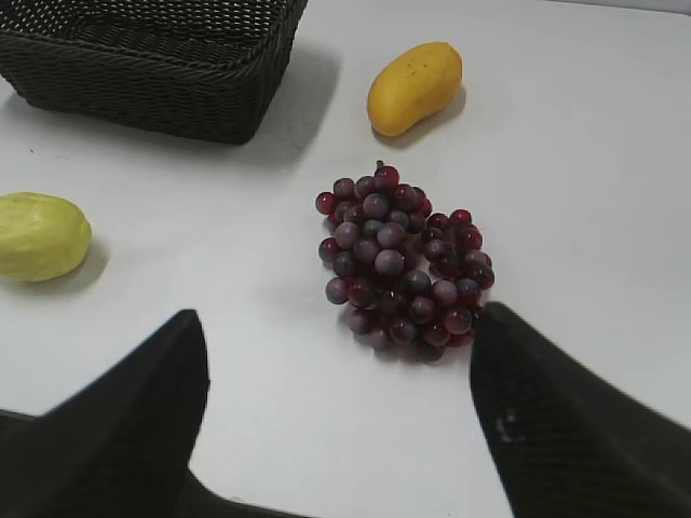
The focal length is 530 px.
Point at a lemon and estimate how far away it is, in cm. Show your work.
Pixel: (41, 236)
Edges: (46, 194), (46, 280)
Apparent size = 280 - 194 = 86 px
Physical size: about 6.5 cm
Depth = focal length * physical size / apparent size = 530 * 6.5 / 86 = 40.1 cm
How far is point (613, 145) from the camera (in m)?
0.465
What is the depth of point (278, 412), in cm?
34.6
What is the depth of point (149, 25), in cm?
60.4
